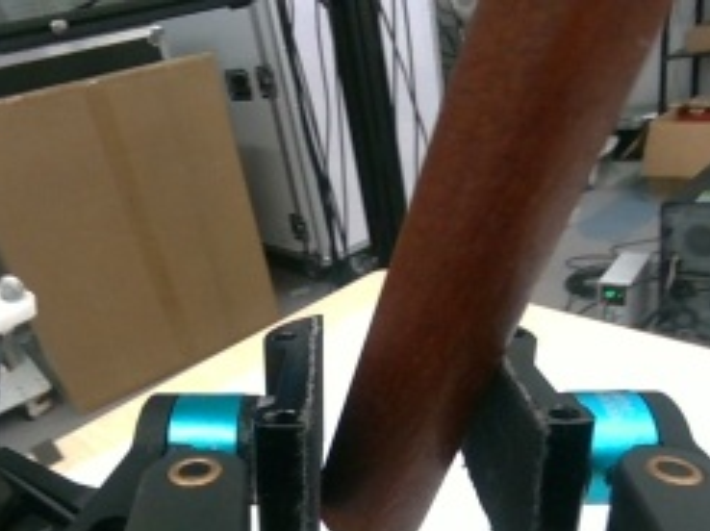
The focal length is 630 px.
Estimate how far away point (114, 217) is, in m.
1.85
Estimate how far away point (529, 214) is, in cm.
7.4
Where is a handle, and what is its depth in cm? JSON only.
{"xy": [497, 217], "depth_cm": 7.4}
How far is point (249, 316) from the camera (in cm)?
218.4
